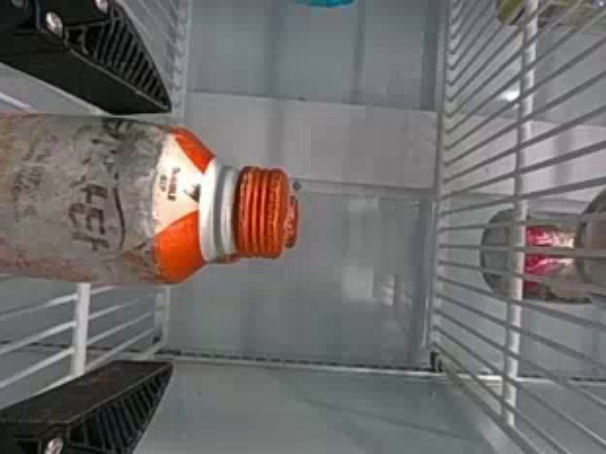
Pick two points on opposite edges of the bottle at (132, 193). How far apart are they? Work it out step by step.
Actual size ≈ 6.2 cm
Edges: (128, 282), (136, 119)
Apparent size = √((136 - 128)² + (282 - 119)²) = 163 px
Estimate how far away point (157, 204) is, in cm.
15.0
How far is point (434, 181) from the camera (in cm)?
45.4
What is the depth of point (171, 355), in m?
0.423
